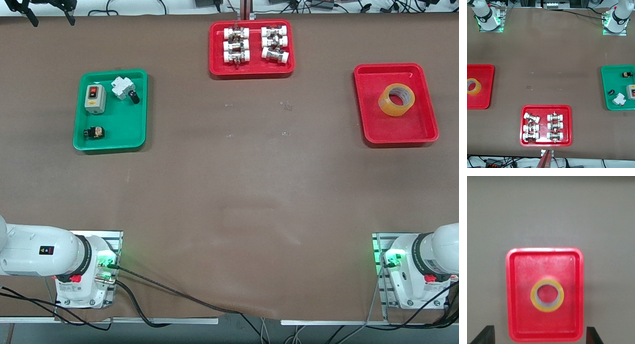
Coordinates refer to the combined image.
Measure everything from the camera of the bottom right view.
left or right of the jaws: the tray at (x=519, y=317)
Tell me briefly.
With respect to the fingers, the tray at (x=519, y=317) is located on the left.
